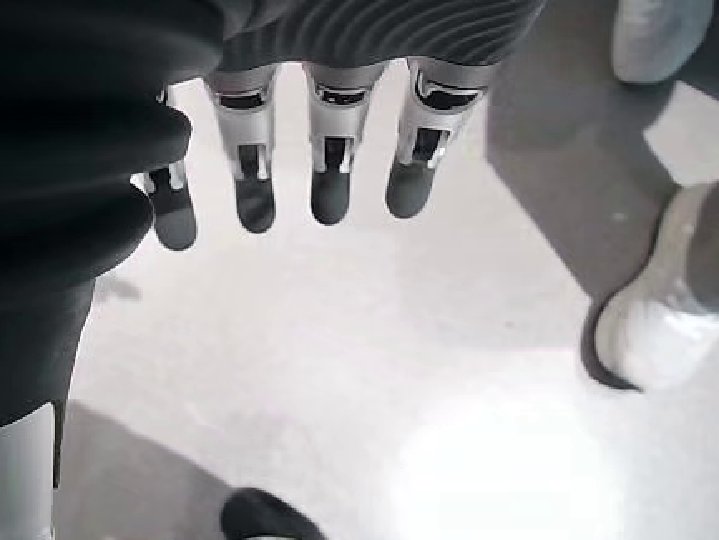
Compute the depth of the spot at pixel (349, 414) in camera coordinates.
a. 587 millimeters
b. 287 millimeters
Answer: a
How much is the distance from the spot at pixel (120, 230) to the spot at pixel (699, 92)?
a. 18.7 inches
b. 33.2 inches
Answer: b
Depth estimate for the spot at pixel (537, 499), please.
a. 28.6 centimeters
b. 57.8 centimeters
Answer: b
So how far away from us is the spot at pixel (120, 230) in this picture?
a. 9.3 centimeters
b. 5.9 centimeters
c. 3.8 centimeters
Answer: b
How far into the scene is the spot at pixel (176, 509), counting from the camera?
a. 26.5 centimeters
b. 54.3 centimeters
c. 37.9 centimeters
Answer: b
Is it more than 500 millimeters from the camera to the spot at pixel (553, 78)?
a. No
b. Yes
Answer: b
